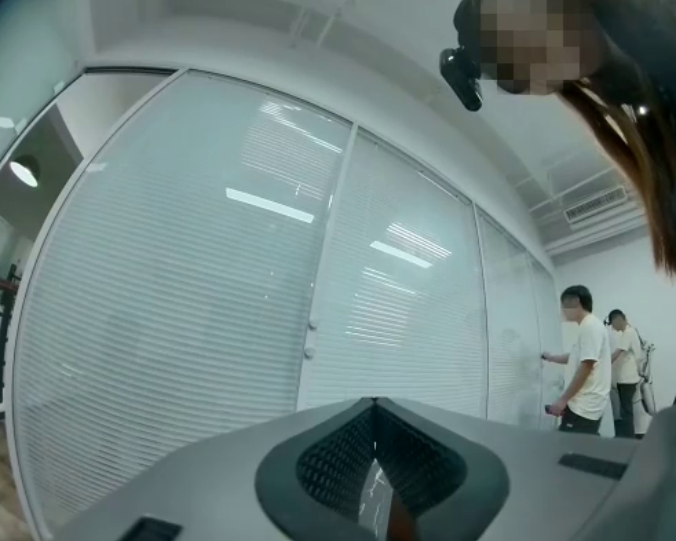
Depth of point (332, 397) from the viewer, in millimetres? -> approximately 649 mm
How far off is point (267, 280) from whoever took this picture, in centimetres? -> approximately 71.0 cm
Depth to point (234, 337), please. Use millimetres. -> approximately 608 mm
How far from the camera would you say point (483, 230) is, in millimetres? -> approximately 1392 mm
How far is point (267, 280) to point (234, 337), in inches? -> approximately 8.5 in
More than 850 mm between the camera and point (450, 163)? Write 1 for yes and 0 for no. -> 1
